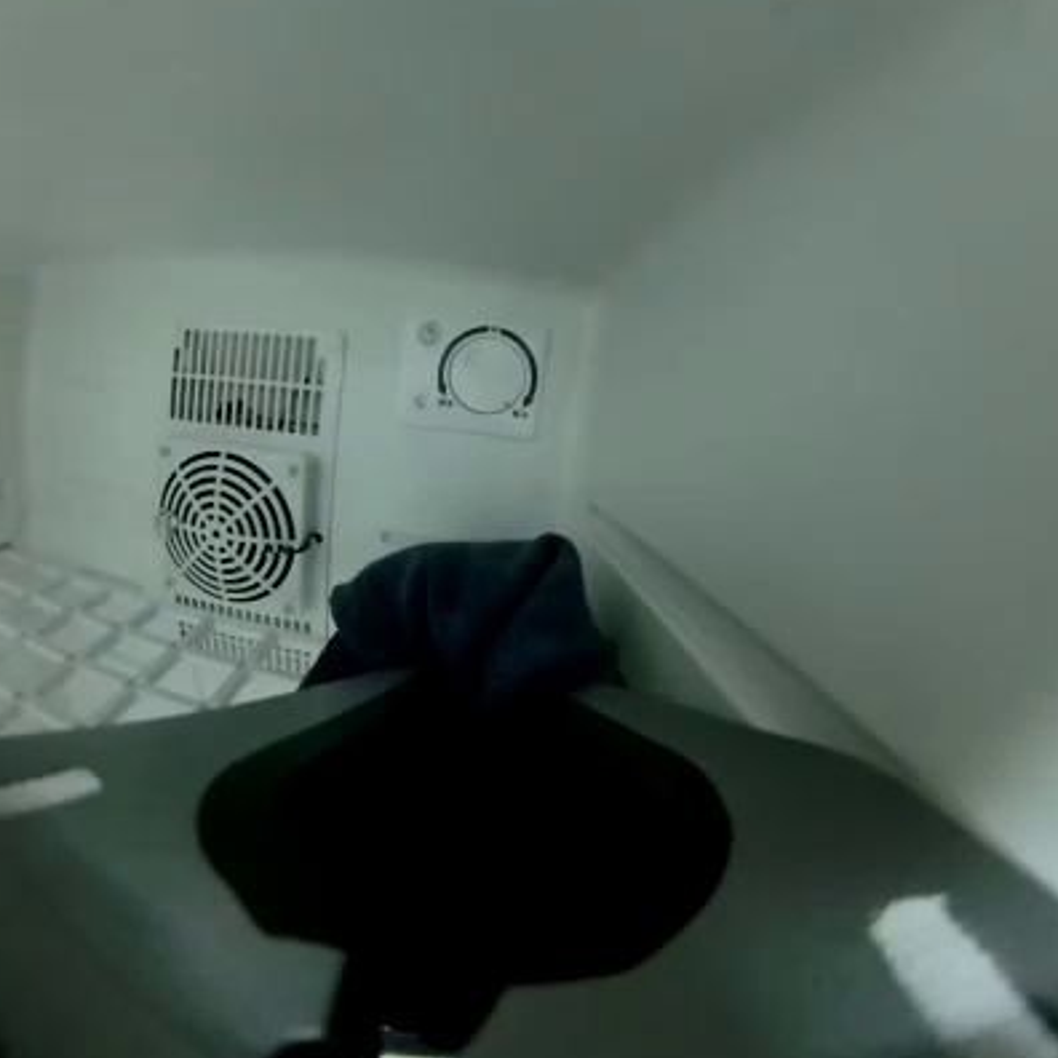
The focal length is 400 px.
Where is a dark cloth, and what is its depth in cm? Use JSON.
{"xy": [471, 607], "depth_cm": 10.1}
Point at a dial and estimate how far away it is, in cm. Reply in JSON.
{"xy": [487, 370], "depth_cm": 18.3}
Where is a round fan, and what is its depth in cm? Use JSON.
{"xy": [233, 527], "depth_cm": 18.1}
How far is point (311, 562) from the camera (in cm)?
19.4
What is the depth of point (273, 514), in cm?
18.4
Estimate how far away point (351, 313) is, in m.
0.176
